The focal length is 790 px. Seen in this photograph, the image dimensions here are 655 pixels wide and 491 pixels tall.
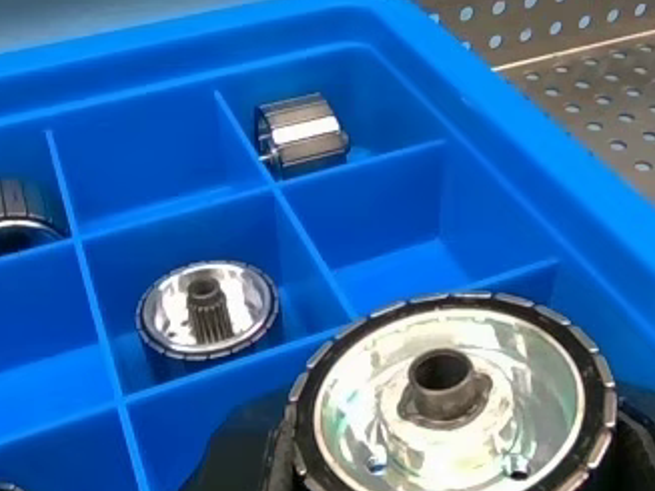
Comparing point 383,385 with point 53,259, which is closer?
point 383,385

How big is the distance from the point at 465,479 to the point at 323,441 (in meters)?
0.017

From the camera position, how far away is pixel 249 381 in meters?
0.170

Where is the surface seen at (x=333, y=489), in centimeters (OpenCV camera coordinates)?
(0.1, 2.6, 8.2)

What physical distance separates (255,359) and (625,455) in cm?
10.0

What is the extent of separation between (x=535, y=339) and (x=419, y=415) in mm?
18

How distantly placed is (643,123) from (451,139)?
175mm

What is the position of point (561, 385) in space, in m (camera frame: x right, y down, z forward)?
(0.027, 0.016, 0.088)

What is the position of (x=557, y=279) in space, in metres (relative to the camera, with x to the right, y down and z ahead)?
(0.055, 0.008, 0.185)

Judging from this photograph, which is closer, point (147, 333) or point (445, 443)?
point (445, 443)

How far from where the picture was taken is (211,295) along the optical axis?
188mm

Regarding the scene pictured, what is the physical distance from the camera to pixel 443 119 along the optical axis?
0.760 ft

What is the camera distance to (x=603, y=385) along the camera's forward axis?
8.5cm

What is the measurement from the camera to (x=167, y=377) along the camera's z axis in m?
0.188

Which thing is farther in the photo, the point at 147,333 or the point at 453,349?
the point at 147,333

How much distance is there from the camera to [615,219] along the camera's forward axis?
0.166 m

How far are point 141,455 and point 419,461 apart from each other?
9.4 centimetres

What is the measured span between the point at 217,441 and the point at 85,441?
0.291 feet

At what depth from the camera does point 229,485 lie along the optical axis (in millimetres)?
75

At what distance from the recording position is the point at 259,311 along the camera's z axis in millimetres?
189

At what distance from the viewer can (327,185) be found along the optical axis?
0.704 ft
